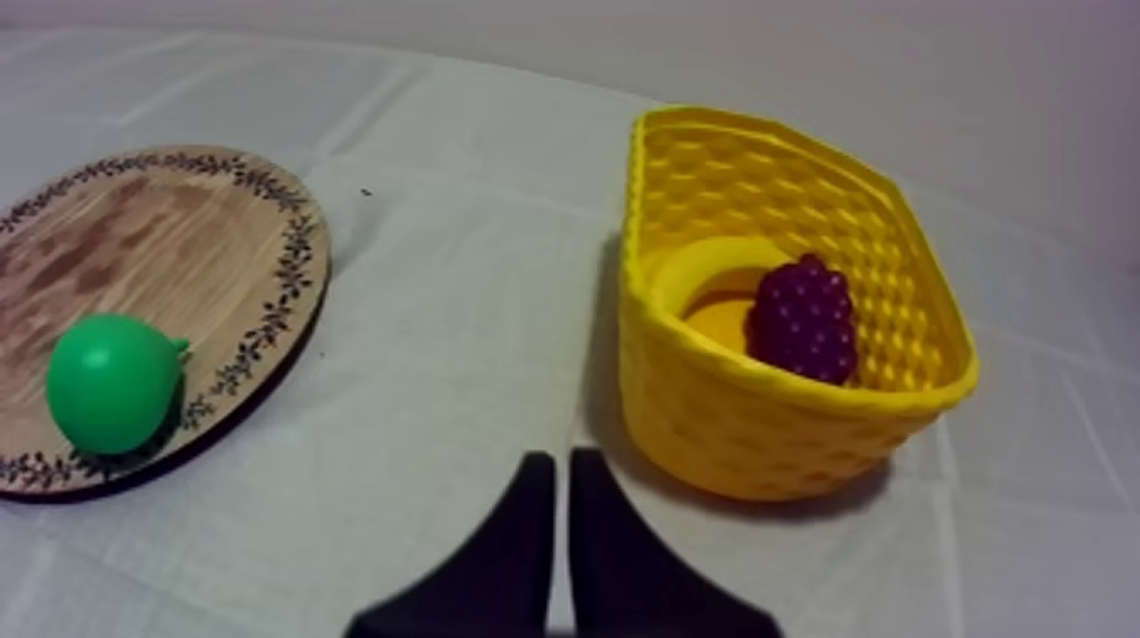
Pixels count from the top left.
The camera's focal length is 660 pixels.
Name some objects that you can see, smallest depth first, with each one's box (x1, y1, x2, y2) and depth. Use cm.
1. green toy fruit: [46, 314, 188, 455]; 22.0 cm
2. yellow basket: [619, 107, 979, 501]; 25.9 cm
3. purple toy grapes: [746, 253, 857, 385]; 35.5 cm
4. round wooden board: [0, 146, 329, 499]; 36.2 cm

